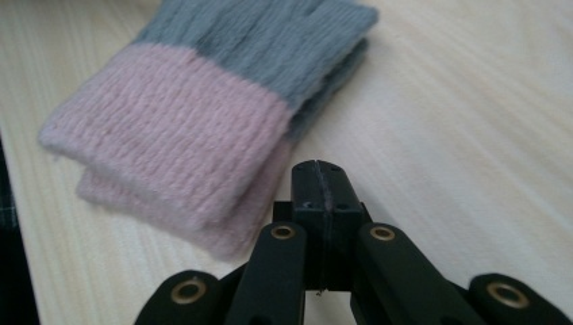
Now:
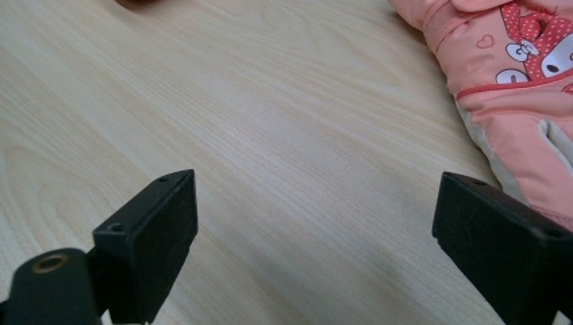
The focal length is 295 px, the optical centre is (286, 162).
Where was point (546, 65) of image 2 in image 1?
out of view
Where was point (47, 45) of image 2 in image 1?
out of view
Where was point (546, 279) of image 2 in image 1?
on the gripper
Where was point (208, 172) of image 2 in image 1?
hidden
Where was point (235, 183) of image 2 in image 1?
hidden
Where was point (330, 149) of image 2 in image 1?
[521, 236]
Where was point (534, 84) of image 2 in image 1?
out of view
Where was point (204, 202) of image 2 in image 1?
hidden
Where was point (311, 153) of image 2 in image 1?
[491, 234]
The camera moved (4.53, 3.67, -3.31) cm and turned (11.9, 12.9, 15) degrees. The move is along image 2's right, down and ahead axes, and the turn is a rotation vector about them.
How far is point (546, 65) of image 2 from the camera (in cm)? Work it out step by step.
In image 1: out of view, so can't triangulate
Depth ~ 13.2 cm
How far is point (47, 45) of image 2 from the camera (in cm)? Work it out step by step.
In image 1: out of view, so can't triangulate
Depth ~ 20.7 cm
